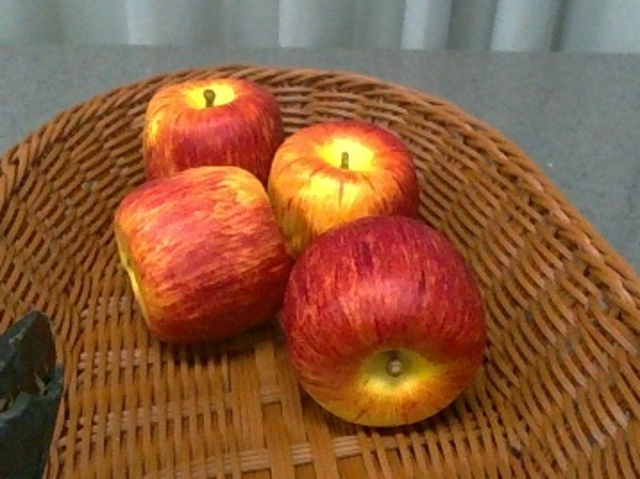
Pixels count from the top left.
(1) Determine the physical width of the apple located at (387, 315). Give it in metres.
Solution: Approx. 0.066 m
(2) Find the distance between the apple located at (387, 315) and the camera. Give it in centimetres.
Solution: Approx. 22.1 cm
